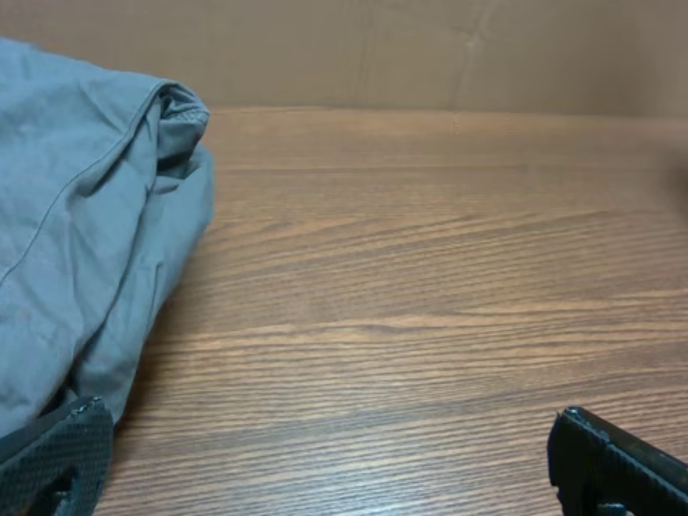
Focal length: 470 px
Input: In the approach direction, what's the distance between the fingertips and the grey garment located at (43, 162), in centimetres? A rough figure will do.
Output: 14
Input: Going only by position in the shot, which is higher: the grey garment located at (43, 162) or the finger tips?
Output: the grey garment located at (43, 162)
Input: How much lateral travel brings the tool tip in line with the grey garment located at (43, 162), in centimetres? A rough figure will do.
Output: 13 to the left
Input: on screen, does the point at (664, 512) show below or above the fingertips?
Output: below
